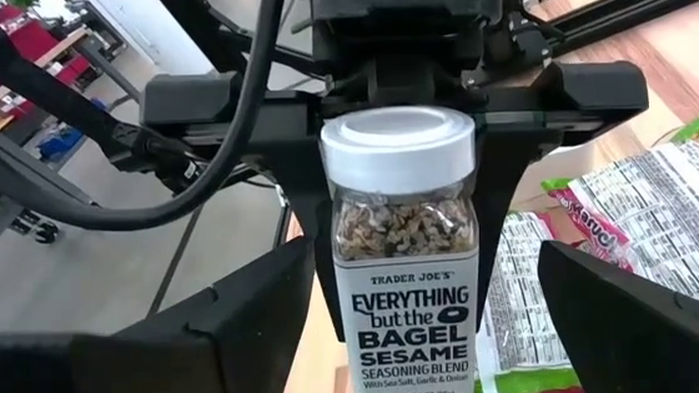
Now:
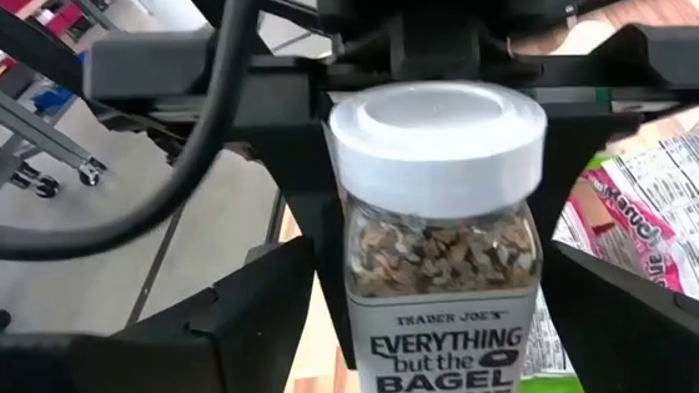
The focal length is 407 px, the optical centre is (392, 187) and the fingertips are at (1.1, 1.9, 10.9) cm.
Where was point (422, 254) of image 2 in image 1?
[388, 226]
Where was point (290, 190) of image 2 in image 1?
[293, 193]
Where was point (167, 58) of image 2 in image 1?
[201, 93]
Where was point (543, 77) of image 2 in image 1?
[490, 104]
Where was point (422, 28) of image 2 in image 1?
[391, 68]
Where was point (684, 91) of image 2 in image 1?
[598, 112]
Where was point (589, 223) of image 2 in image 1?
[564, 239]
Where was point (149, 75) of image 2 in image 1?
[186, 106]
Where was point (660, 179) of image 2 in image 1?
[615, 193]
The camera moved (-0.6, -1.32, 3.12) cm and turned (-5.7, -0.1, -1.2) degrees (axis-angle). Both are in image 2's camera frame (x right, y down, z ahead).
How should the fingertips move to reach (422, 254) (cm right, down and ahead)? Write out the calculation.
In image 1: (388, 226)
Lens distortion: small
With the camera's turn undone = (388, 226) rotated by (5.7, 0.1, 1.2) degrees = (388, 185)
Disparity in y = 185 - 254 = -69 px
Pixels from centre = 185 - 187 = -2 px
Depth = (focal length × move down - pixels from centre × move ahead) / disparity = (407 × (-1.32) - (-2) × 3.12) / (-69) = (-537.24 - (-6.24)) / (-69) = -531 / (-69) = 7.7 cm
Right of the camera = (x - centre x) × depth / focal length = (422 - 392) × 7.7 / 407 = 0.6 cm
Down from the camera = (y - centre y) × depth / focal length = (254 - 187) × 7.7 / 407 = 1.3 cm
Offset = (right, down, depth) - fingertips = (0.6, 1.3, 7.7) - (1.1, 1.9, 10.9) = (-0.5, -0.6, -3.2) cm
Is that point where the fingertips would close? maybe
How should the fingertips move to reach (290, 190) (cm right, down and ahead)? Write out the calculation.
In image 1: (293, 193)
Lens distortion: small
With the camera's turn undone = (293, 193) rotated by (5.7, 0.1, 1.2) degrees = (294, 150)
Disparity in y = 150 - 190 = -40 px
Pixels from centre = 150 - 187 = -37 px
Depth = (focal length × move down - pixels from centre × move ahead) / disparity = (407 × (-1.32) - (-37) × 3.12) / (-40) = (-537.24 - (-115.44)) / (-40) = -421.8 / (-40) = 10.5 cm
Right of the camera = (x - centre x) × depth / focal length = (290 - 392) × 10.5 / 407 = -2.6 cm
Down from the camera = (y - centre y) × depth / focal length = (190 - 187) × 10.5 / 407 = 0.1 cm
Offset = (right, down, depth) - fingertips = (-2.6, 0.1, 10.5) - (1.1, 1.9, 10.9) = (-3.7, -1.8, -0.4) cm
Is that point where the fingertips would close? maybe
